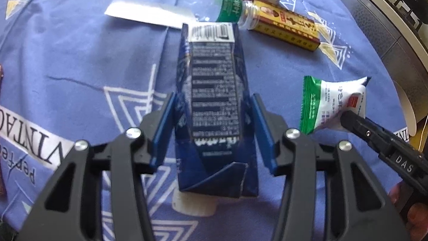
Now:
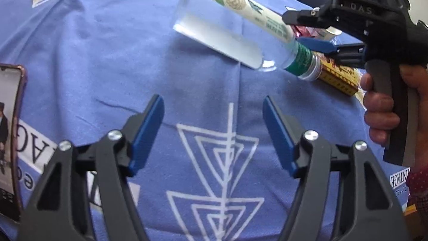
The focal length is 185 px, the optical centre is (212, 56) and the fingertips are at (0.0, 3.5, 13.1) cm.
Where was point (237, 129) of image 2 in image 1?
[157, 87]
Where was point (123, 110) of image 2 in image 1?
[65, 81]
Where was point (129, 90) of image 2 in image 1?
[70, 65]
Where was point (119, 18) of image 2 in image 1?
[68, 10]
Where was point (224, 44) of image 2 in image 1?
[150, 16]
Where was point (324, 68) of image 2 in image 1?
[269, 22]
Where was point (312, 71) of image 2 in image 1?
[246, 19]
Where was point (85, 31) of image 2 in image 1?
[41, 27]
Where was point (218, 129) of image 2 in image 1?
[140, 88]
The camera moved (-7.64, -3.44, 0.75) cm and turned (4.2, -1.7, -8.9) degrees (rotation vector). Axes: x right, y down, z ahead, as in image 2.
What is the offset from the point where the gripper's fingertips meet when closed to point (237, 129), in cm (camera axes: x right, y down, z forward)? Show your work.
Same point in image 1: (157, 87)
Lens distortion: small
With the camera's turn undone = (157, 87) rotated by (-4.2, 1.7, 8.9) degrees = (157, 92)
Parallax in x = 157 - 237 = -80 px
Pixels from centre = 157 - 212 = -55 px
Depth = (focal length * move right - pixels from centre * move ahead) / parallax = (185 * (-7.64) - (-55) * 0.75) / (-80) = (-1413.4 - (-41.25)) / (-80) = -1372.15 / (-80) = 17.2 cm
Right of the camera: about 2.4 cm
Down from the camera: about 7.2 cm
Offset = (right, down, depth) - fingertips = (2.4, 7.2, 17.2) - (0.0, 3.5, 13.1) = (2.4, 3.7, 4.1) cm
Would closing now pinch that exact spot? no
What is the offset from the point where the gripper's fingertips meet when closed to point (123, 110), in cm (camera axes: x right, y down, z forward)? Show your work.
Same point in image 1: (65, 81)
Lens distortion: too large to triangulate
Depth: about 14.2 cm
Right of the camera: about -7.7 cm
Down from the camera: about 4.7 cm
Offset = (right, down, depth) - fingertips = (-7.7, 4.7, 14.2) - (0.0, 3.5, 13.1) = (-7.7, 1.2, 1.1) cm
Would closing now pinch that exact spot? no
